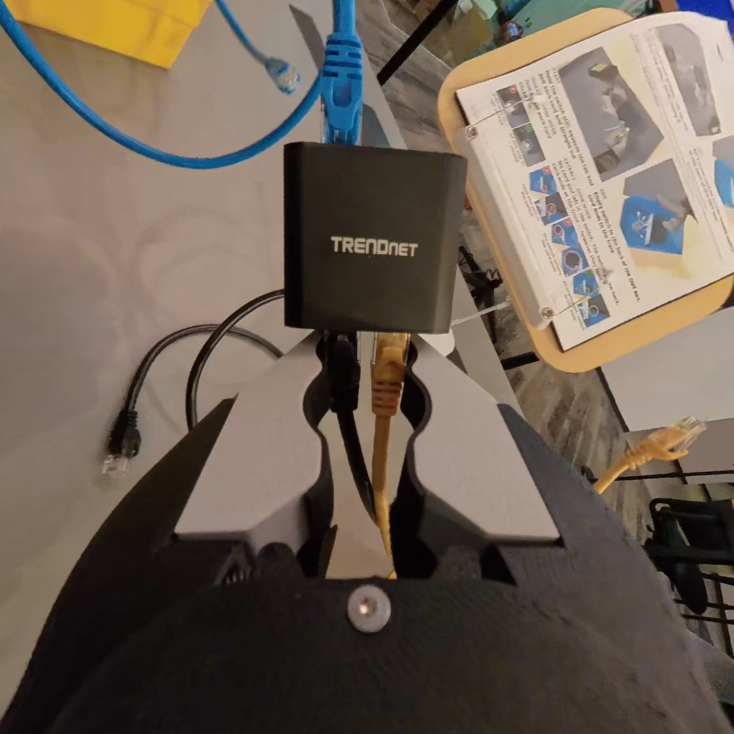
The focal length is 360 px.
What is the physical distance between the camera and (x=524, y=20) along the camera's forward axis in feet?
15.384

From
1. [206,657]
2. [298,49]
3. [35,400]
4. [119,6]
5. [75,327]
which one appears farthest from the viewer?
[298,49]

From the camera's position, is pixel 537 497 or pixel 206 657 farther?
pixel 537 497

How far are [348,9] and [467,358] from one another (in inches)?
20.77

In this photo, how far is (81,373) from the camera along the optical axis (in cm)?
22.2

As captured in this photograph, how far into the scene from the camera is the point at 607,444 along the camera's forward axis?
3.674 meters

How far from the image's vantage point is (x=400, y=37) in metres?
2.764

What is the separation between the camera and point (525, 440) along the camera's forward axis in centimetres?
8.2

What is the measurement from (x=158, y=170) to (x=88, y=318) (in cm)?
14.8

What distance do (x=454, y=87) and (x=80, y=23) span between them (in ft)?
1.044

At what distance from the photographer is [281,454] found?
0.256ft

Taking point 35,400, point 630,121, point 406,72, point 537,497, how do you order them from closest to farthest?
point 537,497, point 35,400, point 630,121, point 406,72

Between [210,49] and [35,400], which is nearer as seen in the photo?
[35,400]

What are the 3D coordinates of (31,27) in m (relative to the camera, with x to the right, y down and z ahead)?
(-0.243, -0.245, 0.257)

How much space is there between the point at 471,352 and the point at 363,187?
53.5 cm

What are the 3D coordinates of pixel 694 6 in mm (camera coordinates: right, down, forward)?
(1015, -1113, 1096)

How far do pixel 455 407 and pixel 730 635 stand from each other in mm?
7209

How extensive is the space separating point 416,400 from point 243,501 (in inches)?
2.14

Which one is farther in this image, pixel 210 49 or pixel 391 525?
pixel 210 49

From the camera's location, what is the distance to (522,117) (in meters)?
0.362

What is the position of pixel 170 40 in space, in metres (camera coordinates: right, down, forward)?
(-0.168, -0.278, 0.304)

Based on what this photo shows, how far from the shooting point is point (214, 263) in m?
0.308

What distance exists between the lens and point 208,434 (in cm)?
8.3
